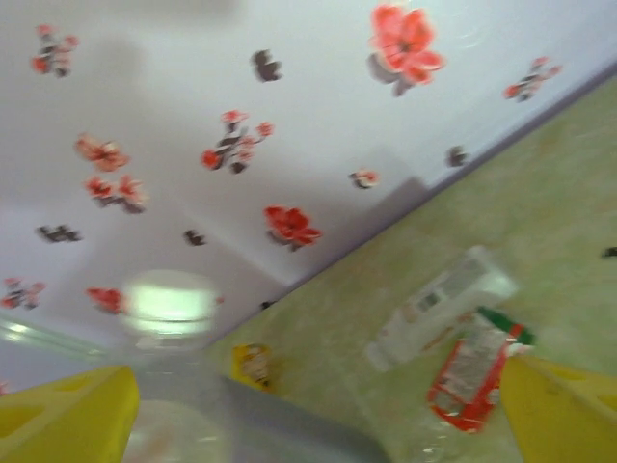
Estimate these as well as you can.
Left or right of the gripper: the green-capped bottle seen at (477,371)?

Right

Relative to the hand, does the pale-labelled bottle seen at (433,309) fall on the left or right?

Right

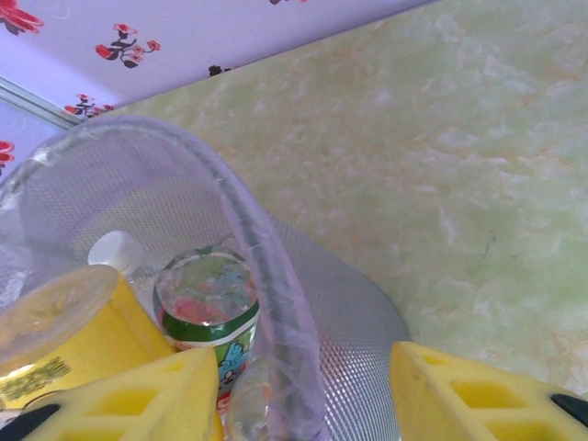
Left or right of the gripper: the green-labelled bottle seen at (208,299)?

Left

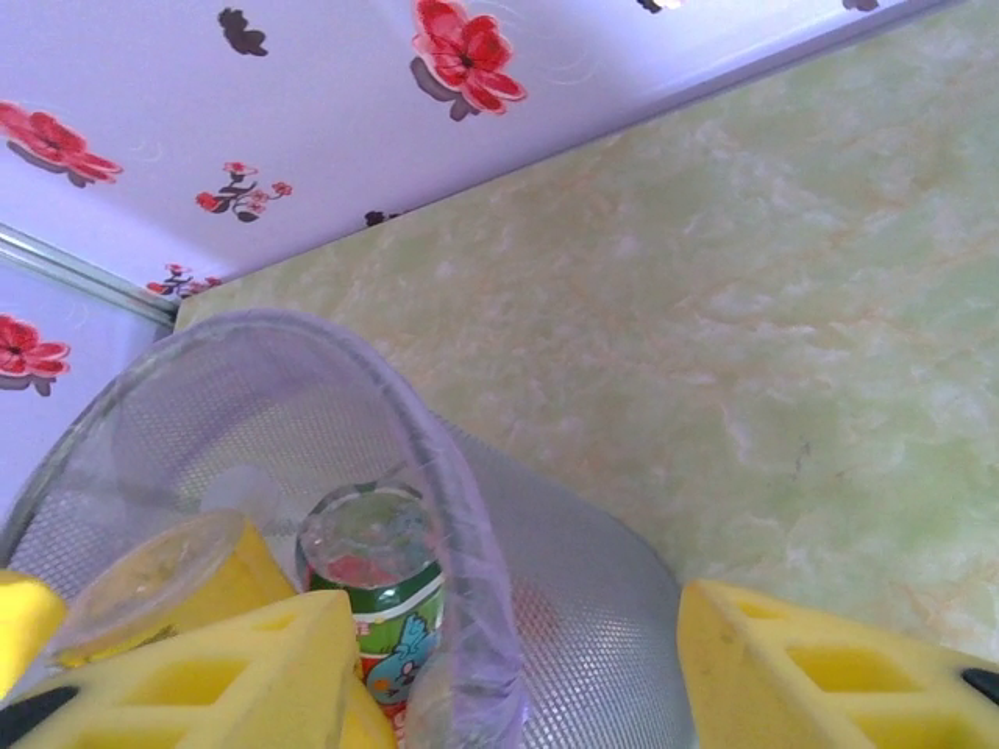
Left or right of the gripper: the green-labelled bottle seen at (372,581)?

Left

